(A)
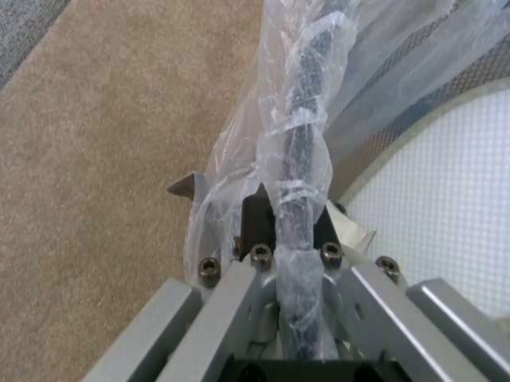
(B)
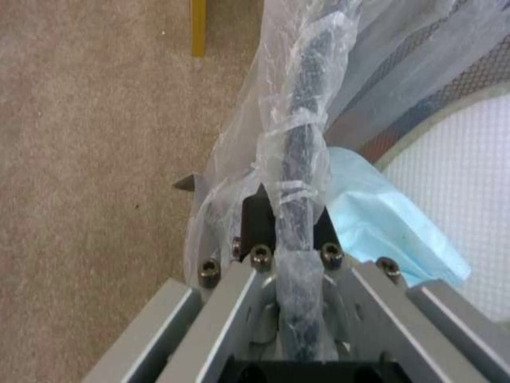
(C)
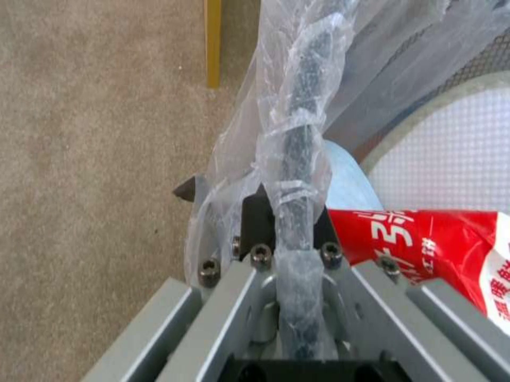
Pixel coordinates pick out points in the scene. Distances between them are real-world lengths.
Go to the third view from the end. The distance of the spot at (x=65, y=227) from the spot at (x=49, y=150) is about 0.092 m.
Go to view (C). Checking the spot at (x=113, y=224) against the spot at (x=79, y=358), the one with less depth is the spot at (x=79, y=358).
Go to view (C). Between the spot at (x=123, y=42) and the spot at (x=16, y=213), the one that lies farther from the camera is the spot at (x=123, y=42).
